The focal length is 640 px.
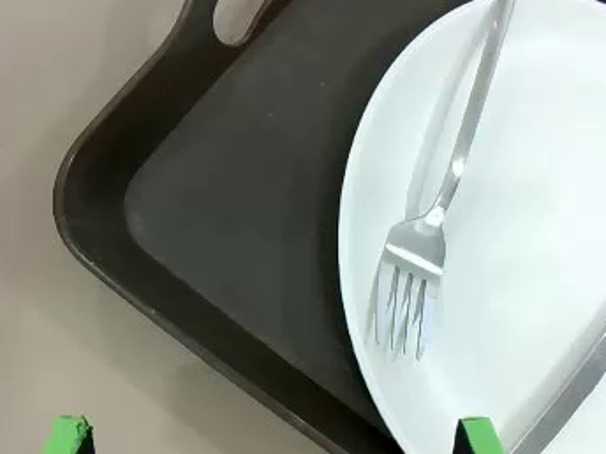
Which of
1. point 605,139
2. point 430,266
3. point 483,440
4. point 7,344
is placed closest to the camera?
point 483,440

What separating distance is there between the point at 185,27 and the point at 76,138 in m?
0.06

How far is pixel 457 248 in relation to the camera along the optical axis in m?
0.26

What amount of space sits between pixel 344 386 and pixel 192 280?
2.85 inches

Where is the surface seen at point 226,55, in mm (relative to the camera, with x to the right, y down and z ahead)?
(-31, -71, 257)

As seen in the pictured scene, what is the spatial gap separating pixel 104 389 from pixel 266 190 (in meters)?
0.10

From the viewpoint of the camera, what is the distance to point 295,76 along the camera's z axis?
0.860 feet

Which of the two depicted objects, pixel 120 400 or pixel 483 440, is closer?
pixel 483 440

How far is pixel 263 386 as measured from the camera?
226 mm

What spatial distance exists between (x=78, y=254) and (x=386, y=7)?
0.17m

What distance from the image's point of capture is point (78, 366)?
0.741 feet

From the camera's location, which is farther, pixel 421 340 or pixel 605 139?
pixel 605 139

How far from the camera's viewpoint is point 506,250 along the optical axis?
26.8 centimetres

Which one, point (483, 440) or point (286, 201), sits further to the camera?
point (286, 201)

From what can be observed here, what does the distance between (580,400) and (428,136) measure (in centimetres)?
13.6

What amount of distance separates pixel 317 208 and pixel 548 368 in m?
0.12

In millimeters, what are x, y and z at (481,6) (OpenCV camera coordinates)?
(80, -99, 269)

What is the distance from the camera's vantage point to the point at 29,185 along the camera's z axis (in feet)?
0.76

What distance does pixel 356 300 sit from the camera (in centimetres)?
23.2

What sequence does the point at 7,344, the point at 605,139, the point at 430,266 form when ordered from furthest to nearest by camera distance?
1. the point at 605,139
2. the point at 430,266
3. the point at 7,344

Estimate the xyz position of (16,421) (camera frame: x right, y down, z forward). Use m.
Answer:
(-0.108, 0.073, 0.217)

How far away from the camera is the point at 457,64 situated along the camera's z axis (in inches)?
10.48

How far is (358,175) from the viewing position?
0.24 m
